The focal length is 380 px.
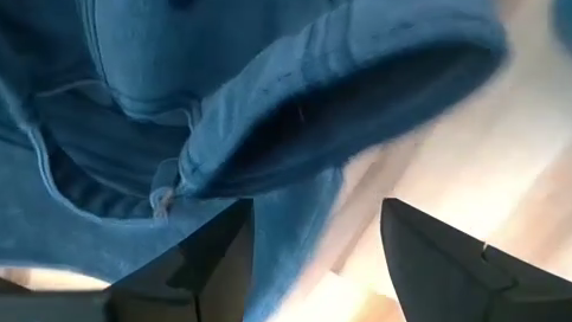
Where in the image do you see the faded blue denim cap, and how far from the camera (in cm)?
[200, 77], 12.5 cm

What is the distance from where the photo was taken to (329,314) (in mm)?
187

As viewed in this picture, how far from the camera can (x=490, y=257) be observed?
0.070 meters

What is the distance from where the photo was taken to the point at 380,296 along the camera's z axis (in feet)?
0.583

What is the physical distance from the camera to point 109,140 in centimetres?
14.3

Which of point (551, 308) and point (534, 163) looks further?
point (534, 163)

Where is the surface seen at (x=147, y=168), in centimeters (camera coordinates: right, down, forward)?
(-5.2, 0.3, 14.4)

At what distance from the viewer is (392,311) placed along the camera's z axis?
181 millimetres

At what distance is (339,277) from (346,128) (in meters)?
0.104

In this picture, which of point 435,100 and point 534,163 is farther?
point 534,163

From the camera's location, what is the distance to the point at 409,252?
3.45 inches

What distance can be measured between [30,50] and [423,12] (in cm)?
13.1

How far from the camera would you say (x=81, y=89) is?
14.4 centimetres

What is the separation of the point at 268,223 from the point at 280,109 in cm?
4.1

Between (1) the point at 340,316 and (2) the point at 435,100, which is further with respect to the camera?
(1) the point at 340,316

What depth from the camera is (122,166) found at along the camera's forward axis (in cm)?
14.4

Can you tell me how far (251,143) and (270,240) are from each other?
3.4 cm

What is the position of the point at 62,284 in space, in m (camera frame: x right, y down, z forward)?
(-0.121, 0.067, 0.207)
